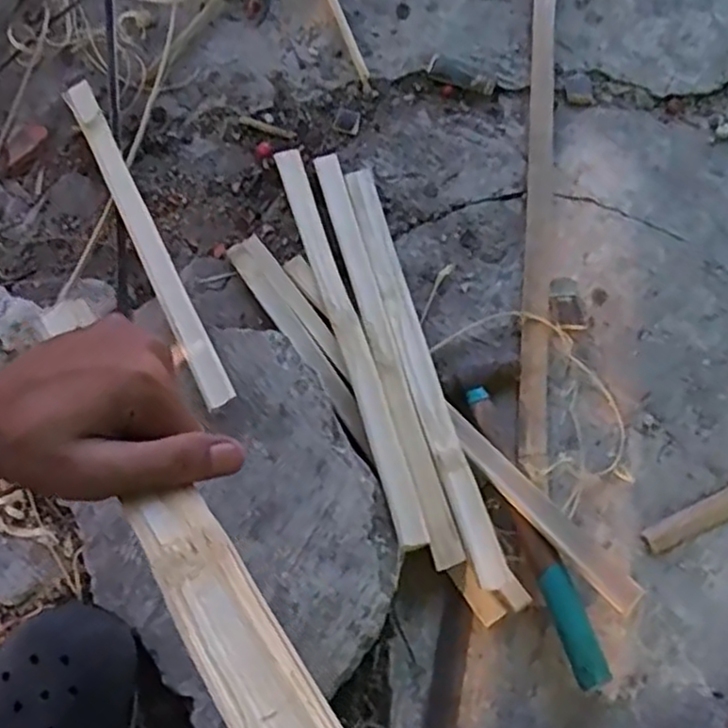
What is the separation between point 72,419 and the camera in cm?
31.7

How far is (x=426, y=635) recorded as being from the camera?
1.995ft

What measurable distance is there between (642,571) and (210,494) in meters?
0.380

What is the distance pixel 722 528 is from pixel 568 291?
0.254 metres

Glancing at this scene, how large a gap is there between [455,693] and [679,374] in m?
0.354

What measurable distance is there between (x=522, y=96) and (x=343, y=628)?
1.889 feet

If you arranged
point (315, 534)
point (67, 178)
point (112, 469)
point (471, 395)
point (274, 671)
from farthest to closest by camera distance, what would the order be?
point (67, 178) → point (471, 395) → point (315, 534) → point (112, 469) → point (274, 671)

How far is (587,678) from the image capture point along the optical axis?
0.556 metres

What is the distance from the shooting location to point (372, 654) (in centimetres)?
60.2

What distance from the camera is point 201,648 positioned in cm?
27.5

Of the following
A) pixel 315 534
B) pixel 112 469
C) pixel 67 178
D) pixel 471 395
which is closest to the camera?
pixel 112 469

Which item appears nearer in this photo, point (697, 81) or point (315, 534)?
point (315, 534)

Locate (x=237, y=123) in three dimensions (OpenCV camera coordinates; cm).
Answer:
(-14.0, -26.7, 78.4)

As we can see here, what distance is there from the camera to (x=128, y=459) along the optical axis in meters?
0.315

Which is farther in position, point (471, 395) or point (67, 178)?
point (67, 178)

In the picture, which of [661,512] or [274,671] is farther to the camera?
[661,512]

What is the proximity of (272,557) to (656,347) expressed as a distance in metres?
0.409

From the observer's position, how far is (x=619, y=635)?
0.601m

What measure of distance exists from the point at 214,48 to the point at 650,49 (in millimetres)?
493

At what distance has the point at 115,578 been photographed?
0.601 meters

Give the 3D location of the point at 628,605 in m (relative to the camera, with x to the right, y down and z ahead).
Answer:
(0.209, 0.190, 0.567)

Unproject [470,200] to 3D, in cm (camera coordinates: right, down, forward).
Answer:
(11.0, -17.0, 73.3)

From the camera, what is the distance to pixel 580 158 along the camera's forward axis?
747 millimetres
